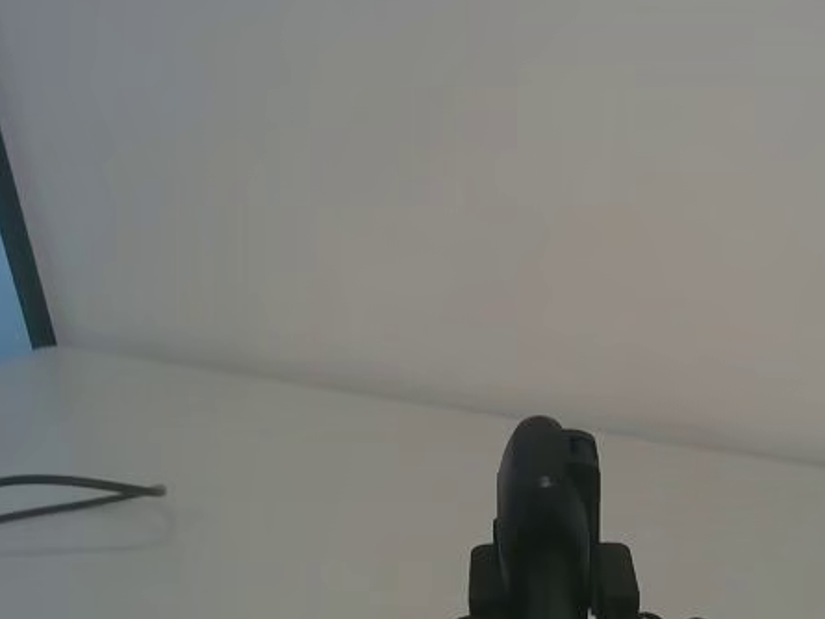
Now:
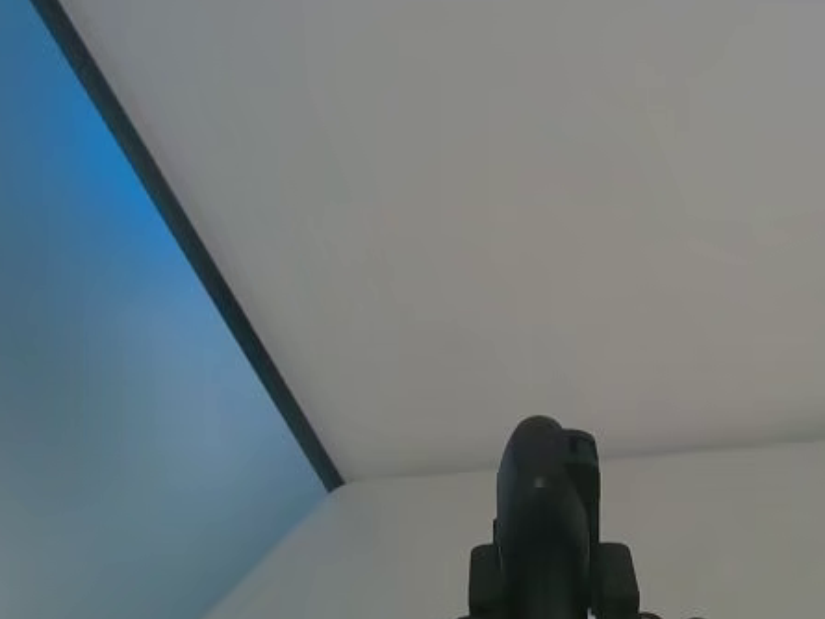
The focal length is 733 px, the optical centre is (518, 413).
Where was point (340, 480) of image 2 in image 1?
[52, 340]
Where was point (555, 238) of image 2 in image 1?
[365, 142]
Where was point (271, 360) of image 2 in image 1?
[10, 177]
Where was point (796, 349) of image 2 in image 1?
[557, 326]
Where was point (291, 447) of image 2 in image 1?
[4, 284]
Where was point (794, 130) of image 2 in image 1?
[611, 113]
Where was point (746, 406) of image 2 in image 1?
[498, 371]
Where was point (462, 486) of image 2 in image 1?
[191, 377]
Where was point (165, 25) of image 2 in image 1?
out of view
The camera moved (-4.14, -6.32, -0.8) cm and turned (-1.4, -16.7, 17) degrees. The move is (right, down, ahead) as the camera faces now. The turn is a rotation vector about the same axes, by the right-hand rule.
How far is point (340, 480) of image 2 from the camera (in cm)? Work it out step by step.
Match in image 1: (52, 340)
Lens distortion: small
Corrected for the turn = (52, 340) rotated by (1.4, 16.7, -17) degrees = (306, 425)
Shift in y = 425 - 480 = -55 px
Pixels from centre = 425 - 413 = 12 px
Depth = (focal length × move down - pixels from centre × move ahead) / shift = (733 × (-6.32) - 12 × (-0.8)) / (-55) = (-4632.56 - (-9.6)) / (-55) = -4622.96 / (-55) = 84.1 cm
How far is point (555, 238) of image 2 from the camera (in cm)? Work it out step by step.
Match in image 1: (365, 142)
Lens distortion: small
Corrected for the turn = (365, 142) rotated by (1.4, 16.7, -17) degrees = (504, 155)
Shift in y = 155 - 238 = -83 px
Pixels from centre = 155 - 413 = -258 px
Depth = (focal length × move down - pixels from centre × move ahead) / shift = (733 × (-6.32) - (-258) × (-0.8)) / (-83) = (-4632.56 - 206.4) / (-83) = -4838.96 / (-83) = 58.3 cm
